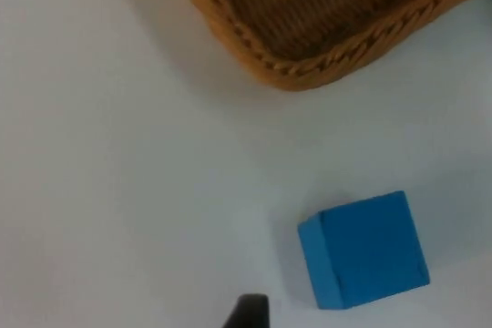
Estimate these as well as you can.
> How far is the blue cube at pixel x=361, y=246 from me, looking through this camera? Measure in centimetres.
About 28 centimetres
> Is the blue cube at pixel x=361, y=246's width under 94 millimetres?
Yep
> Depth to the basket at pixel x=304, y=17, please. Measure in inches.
About 14 inches
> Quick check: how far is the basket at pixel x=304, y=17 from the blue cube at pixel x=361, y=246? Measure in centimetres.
About 15 centimetres
